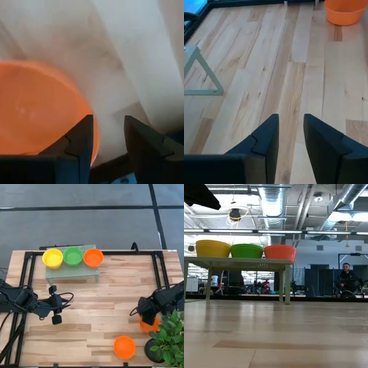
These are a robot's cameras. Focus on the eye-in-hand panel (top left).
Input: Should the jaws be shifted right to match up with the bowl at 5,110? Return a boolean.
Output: False
